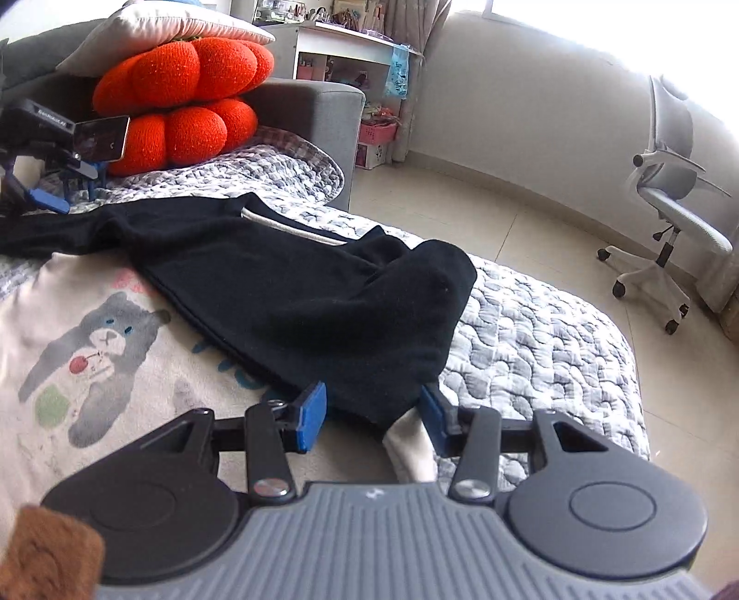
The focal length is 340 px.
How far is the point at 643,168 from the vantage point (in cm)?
100.4

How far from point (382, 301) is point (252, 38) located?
29.39 inches

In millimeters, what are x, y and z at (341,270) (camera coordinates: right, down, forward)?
(-23, -28, 263)

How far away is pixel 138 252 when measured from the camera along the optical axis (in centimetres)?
24.3

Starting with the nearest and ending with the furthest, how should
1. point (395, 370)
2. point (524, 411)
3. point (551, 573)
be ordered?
point (551, 573) < point (395, 370) < point (524, 411)

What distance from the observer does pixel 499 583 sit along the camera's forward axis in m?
0.034

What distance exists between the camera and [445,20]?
1.498 meters

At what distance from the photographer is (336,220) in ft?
1.228

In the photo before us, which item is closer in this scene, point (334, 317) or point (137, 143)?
point (334, 317)

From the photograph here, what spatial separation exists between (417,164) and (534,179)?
2.474 ft

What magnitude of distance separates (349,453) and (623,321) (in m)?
1.347

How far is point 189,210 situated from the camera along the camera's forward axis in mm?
327

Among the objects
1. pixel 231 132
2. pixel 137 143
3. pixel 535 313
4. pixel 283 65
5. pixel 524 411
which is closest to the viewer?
pixel 524 411

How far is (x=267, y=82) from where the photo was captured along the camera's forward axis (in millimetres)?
603

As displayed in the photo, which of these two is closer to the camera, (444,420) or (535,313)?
(444,420)

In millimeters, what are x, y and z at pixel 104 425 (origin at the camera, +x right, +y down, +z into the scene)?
(-150, 67, 141)

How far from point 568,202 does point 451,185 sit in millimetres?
731

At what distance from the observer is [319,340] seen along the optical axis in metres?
0.185

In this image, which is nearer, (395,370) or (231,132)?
(395,370)

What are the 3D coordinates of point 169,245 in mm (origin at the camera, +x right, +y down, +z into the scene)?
(-172, -52, 253)

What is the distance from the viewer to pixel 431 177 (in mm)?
1952

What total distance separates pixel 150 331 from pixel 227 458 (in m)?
0.114

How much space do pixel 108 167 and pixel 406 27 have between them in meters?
1.902
